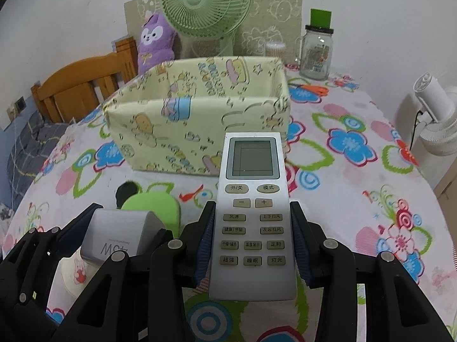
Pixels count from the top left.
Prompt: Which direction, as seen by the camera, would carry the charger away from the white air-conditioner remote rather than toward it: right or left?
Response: left

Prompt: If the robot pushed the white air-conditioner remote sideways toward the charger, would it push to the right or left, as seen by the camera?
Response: left

